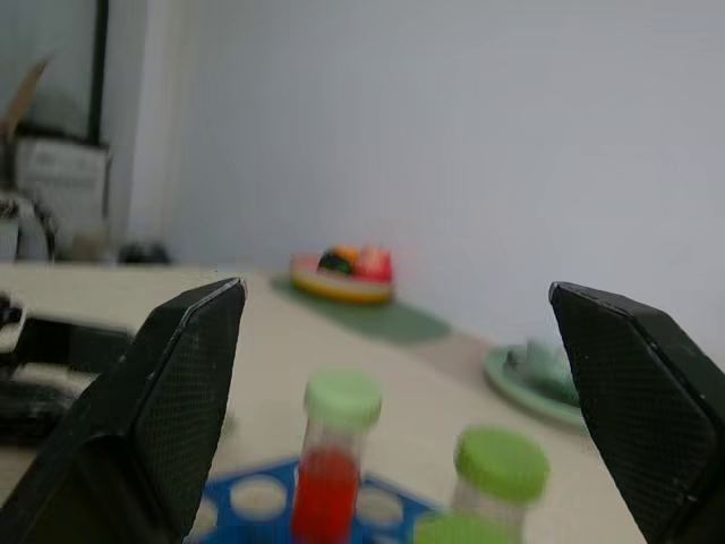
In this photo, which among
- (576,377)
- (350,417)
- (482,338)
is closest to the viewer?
(576,377)

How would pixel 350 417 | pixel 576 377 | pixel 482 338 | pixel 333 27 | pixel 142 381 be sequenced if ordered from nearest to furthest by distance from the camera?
pixel 142 381
pixel 576 377
pixel 350 417
pixel 482 338
pixel 333 27

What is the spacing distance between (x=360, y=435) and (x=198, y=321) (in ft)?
0.461

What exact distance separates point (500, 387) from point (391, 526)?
31.7 cm

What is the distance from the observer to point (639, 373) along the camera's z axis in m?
0.071

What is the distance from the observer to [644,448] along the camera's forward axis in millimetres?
70

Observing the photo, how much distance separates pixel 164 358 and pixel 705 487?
0.078 metres

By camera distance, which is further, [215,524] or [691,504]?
[215,524]

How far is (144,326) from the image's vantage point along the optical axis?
0.071 meters

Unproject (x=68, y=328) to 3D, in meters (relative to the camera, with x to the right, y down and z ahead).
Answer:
(-0.141, 0.028, 0.218)

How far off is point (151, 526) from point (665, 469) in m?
0.075

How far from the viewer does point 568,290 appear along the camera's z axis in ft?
0.311

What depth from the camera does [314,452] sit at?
199 mm

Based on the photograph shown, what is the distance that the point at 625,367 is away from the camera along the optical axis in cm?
7.4

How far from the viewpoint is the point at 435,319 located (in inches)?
29.90

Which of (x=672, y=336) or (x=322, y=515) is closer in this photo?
(x=672, y=336)

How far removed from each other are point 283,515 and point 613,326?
0.190 meters

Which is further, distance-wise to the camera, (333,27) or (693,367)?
(333,27)

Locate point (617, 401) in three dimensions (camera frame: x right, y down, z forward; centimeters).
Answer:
(4.5, 2.2, 7.6)

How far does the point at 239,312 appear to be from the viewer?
9.8cm

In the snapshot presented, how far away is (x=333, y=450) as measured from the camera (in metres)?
0.195

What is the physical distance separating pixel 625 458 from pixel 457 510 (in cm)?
13.1

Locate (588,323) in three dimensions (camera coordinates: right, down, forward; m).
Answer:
(0.045, 0.010, 0.086)
